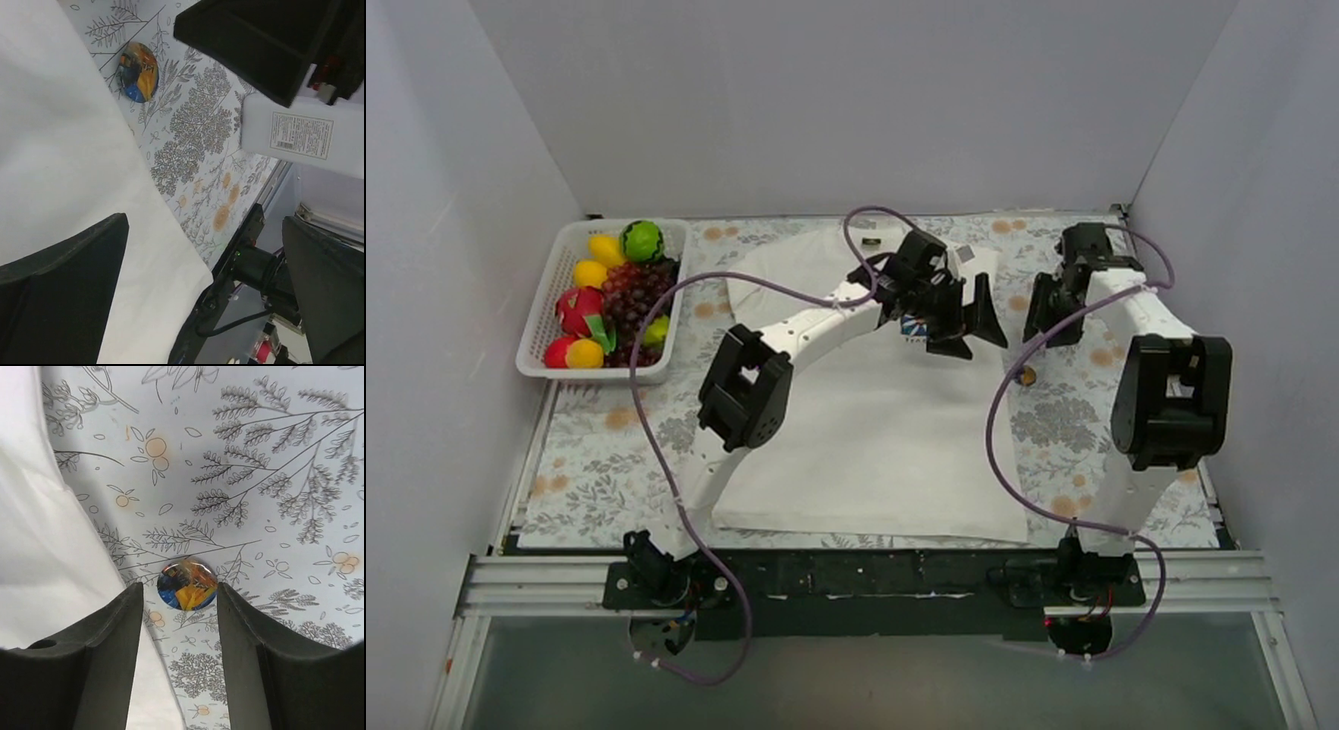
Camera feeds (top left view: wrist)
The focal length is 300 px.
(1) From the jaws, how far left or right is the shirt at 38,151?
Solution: 10 cm left
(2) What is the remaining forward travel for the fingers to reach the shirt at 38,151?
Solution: 5 cm
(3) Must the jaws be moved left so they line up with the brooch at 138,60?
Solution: yep
